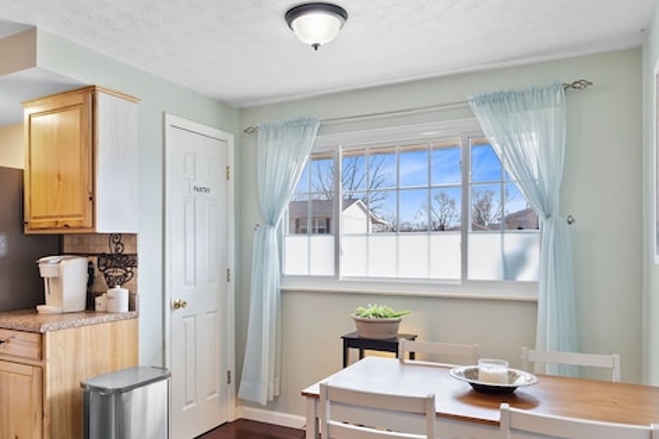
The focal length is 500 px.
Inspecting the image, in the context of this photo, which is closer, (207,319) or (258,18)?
(258,18)

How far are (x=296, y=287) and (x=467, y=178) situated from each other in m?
1.49

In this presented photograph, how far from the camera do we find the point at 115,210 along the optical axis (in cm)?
297

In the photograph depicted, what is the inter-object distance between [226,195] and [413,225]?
1.50m

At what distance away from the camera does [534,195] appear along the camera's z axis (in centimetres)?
318

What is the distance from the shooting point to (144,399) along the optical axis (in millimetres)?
2644

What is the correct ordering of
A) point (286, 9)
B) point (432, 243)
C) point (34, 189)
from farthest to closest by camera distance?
point (432, 243) > point (34, 189) > point (286, 9)

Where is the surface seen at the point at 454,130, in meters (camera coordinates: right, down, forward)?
(0.84, -0.60, 3.53)

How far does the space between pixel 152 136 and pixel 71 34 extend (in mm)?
831

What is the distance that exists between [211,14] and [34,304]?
2180 millimetres

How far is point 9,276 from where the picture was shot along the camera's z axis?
3007 millimetres

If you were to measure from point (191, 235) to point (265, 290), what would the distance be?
71cm

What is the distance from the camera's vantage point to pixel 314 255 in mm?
3932

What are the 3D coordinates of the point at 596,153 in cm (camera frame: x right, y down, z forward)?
(157, -39, 313)

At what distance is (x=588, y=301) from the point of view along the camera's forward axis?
3108 mm

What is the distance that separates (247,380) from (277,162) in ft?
5.63

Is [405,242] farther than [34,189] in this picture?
Yes

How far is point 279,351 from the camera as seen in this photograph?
3.91 metres

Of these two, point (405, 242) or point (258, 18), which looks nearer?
point (258, 18)

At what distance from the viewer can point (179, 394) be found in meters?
3.45

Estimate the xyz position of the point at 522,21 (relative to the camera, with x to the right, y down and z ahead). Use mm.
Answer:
(988, -1016, 2725)

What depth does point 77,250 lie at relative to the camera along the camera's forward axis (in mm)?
3315

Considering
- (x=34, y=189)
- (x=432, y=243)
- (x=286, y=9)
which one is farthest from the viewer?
(x=432, y=243)
